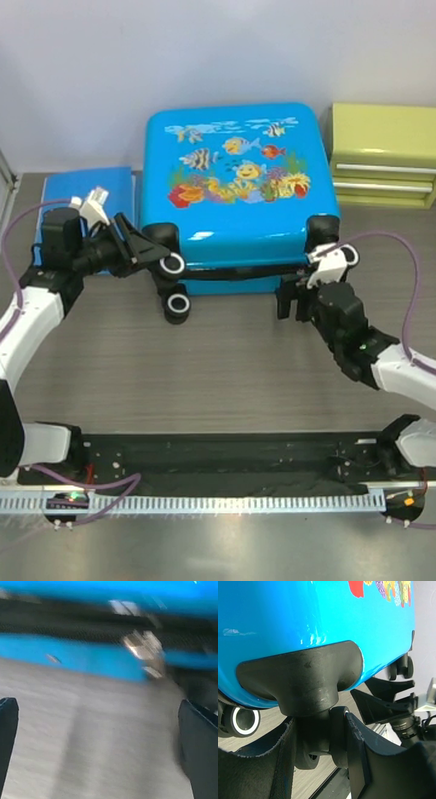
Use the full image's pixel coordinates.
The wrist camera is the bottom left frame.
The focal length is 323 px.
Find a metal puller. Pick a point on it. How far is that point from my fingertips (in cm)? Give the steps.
Where the fingertips would meet: pixel (96, 708), depth ≈ 14.9 cm
Metal puller: pixel (142, 647), depth ≈ 15.7 cm
Forward = object depth - fingertip depth = 15.7 - 14.9 = 0.8 cm
Right of the fingertips ≈ 2.2 cm
Down from the fingertips ≈ -2.9 cm
Straight-line distance = √(forward² + right² + down²) = √(0.8² + 2.2² + (-2.9)²) = 3.7 cm
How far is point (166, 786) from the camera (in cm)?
23.9
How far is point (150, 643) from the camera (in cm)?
15.6
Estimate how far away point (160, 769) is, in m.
0.24
